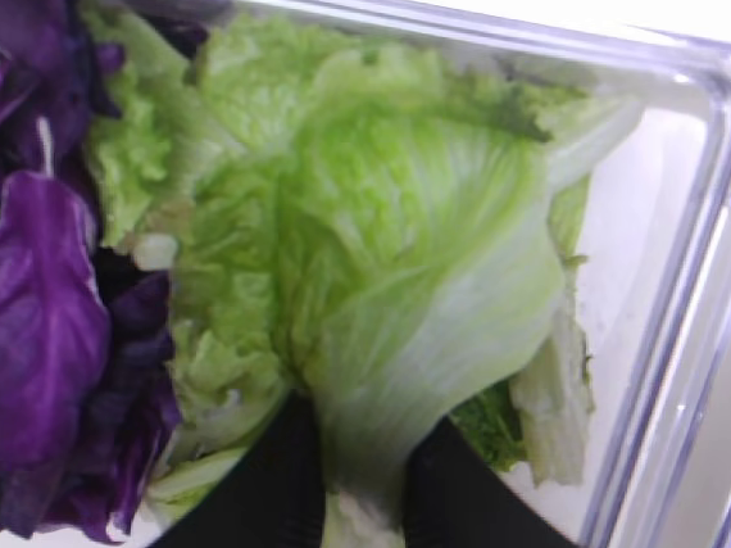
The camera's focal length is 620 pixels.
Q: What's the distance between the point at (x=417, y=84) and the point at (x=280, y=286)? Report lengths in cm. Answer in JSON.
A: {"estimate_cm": 4.3}
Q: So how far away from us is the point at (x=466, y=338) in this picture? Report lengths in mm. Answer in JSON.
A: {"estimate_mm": 102}
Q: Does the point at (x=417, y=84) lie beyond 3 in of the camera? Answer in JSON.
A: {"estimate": true}
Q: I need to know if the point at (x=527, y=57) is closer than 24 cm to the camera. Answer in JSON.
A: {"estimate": true}
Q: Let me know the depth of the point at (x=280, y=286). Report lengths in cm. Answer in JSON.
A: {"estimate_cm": 11.3}
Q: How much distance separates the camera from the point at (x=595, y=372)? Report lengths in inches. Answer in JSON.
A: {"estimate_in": 6.3}
